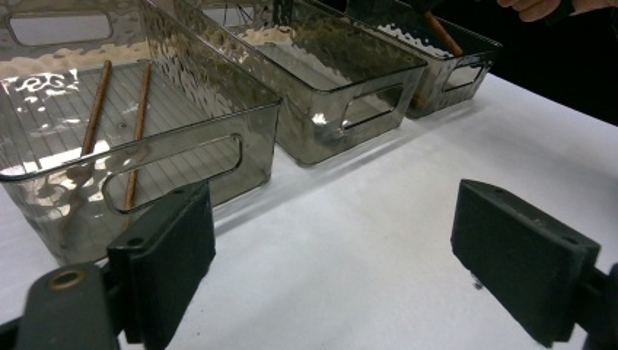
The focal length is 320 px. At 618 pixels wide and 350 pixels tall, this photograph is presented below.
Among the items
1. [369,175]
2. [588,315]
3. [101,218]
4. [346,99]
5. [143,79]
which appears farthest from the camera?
[143,79]

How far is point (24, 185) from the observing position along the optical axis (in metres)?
0.137

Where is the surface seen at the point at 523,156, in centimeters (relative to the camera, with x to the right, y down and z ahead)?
(24.8, -2.1, 36.2)

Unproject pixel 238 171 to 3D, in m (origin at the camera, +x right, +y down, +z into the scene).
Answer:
(-0.051, -0.003, 0.227)

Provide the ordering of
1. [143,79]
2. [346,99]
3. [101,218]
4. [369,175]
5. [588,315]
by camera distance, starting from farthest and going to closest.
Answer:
[143,79] > [369,175] > [346,99] > [101,218] > [588,315]

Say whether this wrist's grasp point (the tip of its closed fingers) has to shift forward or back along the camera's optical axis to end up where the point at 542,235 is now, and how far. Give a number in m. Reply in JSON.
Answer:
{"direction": "back", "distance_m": 0.044}

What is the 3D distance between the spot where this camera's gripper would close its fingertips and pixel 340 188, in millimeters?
159

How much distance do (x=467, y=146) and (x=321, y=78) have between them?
20.3 centimetres

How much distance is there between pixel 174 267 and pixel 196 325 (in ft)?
0.391

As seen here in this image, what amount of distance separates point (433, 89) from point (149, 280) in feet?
1.195

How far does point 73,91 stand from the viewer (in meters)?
0.313

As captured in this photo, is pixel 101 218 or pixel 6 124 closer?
pixel 101 218

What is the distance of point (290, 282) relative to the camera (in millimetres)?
200

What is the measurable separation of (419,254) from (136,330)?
0.204m

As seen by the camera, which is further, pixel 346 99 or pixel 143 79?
pixel 143 79

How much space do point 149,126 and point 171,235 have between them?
0.253 m

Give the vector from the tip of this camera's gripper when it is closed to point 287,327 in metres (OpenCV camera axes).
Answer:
(-0.022, 0.079, 0.065)

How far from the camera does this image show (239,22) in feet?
1.461

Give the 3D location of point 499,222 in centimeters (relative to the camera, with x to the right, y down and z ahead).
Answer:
(4.9, 1.2, 8.1)

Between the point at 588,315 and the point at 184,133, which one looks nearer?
the point at 588,315

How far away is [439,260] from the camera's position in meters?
0.232

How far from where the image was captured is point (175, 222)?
0.075m

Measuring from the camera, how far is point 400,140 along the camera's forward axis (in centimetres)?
34.5

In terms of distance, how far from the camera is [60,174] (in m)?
0.144

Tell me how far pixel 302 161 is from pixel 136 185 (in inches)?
5.23

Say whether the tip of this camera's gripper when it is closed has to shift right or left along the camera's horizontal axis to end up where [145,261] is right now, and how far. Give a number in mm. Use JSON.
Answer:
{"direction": "left", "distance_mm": 42}

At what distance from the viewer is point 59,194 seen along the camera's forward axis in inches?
5.87
